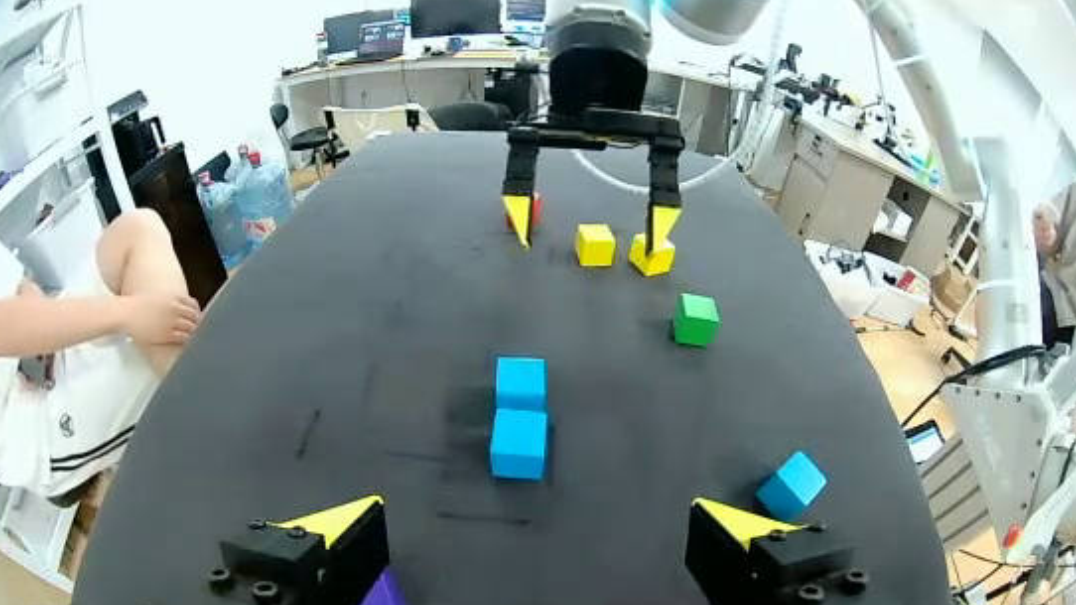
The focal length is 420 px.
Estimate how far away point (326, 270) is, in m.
0.378
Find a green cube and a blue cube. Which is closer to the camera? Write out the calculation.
Green cube: pixel (695, 324), depth ≈ 31.7 cm
Blue cube: pixel (519, 443), depth ≈ 22.9 cm
Comparison: 22.9 < 31.7
Closer: blue cube
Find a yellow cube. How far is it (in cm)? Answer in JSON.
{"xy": [592, 242], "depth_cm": 38.0}
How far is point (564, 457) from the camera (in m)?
0.256
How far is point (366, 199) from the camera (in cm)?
48.7
